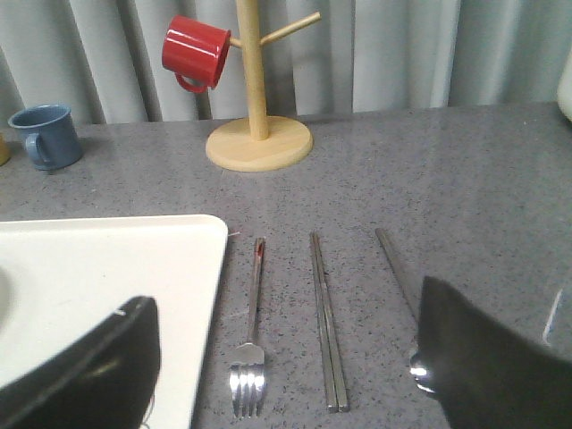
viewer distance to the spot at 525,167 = 53 cm.
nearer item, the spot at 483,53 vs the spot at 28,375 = The spot at 28,375.
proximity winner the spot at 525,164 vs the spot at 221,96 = The spot at 525,164.
